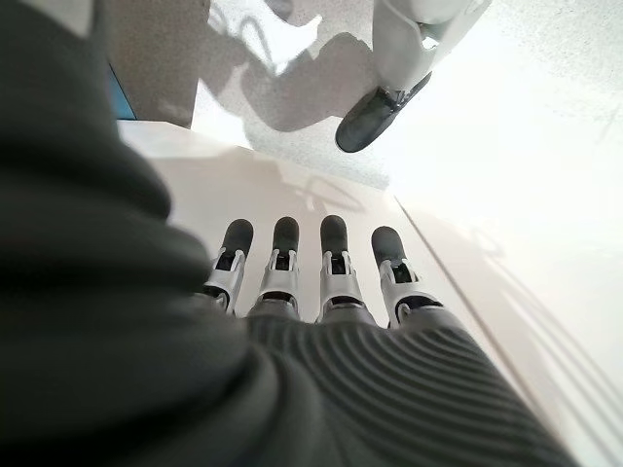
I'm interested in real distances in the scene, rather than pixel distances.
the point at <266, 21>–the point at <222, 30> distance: 0.08 m
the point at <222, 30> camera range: 0.50 m
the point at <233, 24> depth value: 0.49 m
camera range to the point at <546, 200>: 0.48 m
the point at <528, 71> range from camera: 0.43 m
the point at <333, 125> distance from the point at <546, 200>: 0.38 m
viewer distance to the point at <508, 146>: 0.47 m
